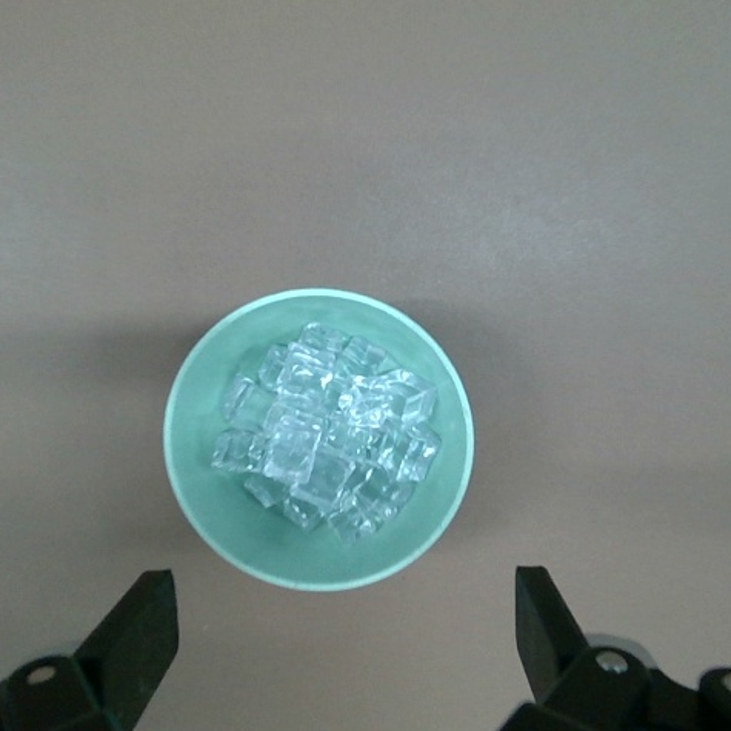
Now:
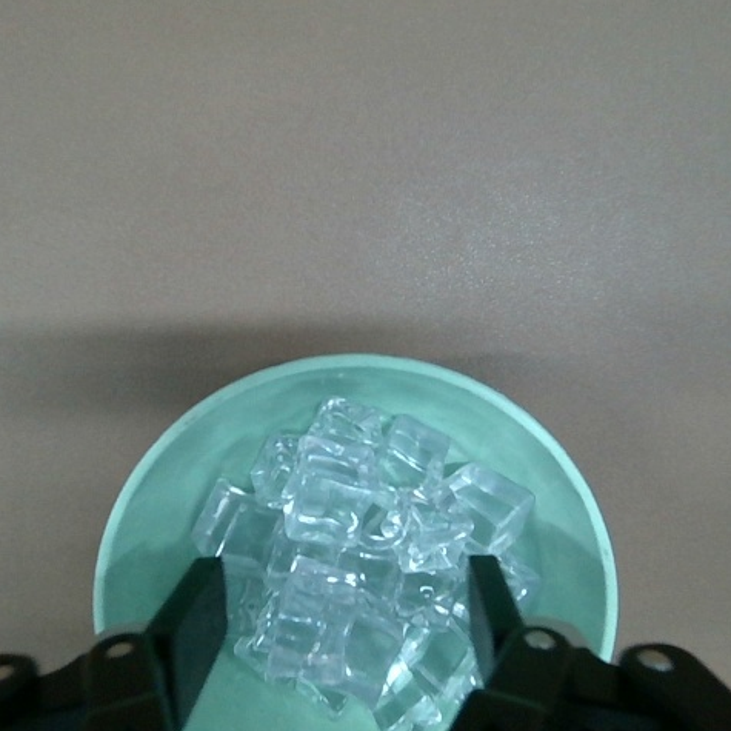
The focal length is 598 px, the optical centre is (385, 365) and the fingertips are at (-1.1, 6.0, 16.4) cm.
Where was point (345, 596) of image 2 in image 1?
[312, 442]
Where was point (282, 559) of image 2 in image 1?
[274, 418]
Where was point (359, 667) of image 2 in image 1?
[320, 488]
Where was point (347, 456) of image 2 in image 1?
[318, 356]
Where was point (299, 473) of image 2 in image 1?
[287, 365]
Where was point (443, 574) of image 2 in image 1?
[374, 430]
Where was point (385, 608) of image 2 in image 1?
[336, 448]
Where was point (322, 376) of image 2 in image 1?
[304, 304]
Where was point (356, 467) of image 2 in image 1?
[324, 364]
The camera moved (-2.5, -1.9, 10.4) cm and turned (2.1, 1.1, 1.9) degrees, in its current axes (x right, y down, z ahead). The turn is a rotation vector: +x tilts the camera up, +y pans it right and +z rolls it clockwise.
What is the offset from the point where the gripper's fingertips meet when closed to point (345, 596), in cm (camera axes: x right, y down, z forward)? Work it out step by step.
Match in image 1: (312, 442)
Lens distortion: small
With the camera's turn undone = (312, 442) rotated by (-2.1, -1.1, -1.9) degrees = (303, 467)
Parallax in y = 467 − 596 = -129 px
Pixels from centre = 467 − 365 = 102 px
Depth = (focal length × move down − pixels from centre × move ahead) ÷ parallax = (598 × (-1.9) − 102 × 10.4) ÷ (-129) = (-1136.2 − 1060.8) ÷ (-129) = -2197 ÷ (-129) = 17.0 cm
Right of the camera = (x − centre x) × depth ÷ focal length = (345 − 385) × 17.0 ÷ 598 = -1.1 cm
Down from the camera = (y − centre y) × depth ÷ focal length = (596 − 365) × 17.0 ÷ 598 = 6.6 cm
Offset = (right, down, depth) − fingertips = (-1.1, 6.6, 17.0) − (-1.1, 6.0, 16.4) = (0.0, 0.6, 0.6) cm
Would the fingertips close on that exact spot? maybe
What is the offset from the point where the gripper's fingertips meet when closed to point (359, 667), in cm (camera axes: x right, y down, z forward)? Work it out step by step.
Match in image 1: (320, 488)
Lens distortion: small
With the camera's turn undone = (320, 488) rotated by (-2.1, -1.1, -1.9) degrees = (312, 514)
Parallax in y = 514 − 667 = -153 px
Pixels from centre = 514 − 365 = 149 px
Depth = (focal length × move down − pixels from centre × move ahead) ÷ parallax = (598 × (-1.9) − 149 × 10.4) ÷ (-153) = (-1136.2 − 1549.6) ÷ (-153) = -2685.8 ÷ (-153) = 17.6 cm
Right of the camera = (x − centre x) × depth ÷ focal length = (359 − 385) × 17.6 ÷ 598 = -0.8 cm
Down from the camera = (y − centre y) × depth ÷ focal length = (667 − 365) × 17.6 ÷ 598 = 8.9 cm
Offset = (right, down, depth) − fingertips = (-0.8, 8.9, 17.6) − (-1.1, 6.0, 16.4) = (0.3, 2.9, 1.2) cm
Would the fingertips close on that exact spot? no
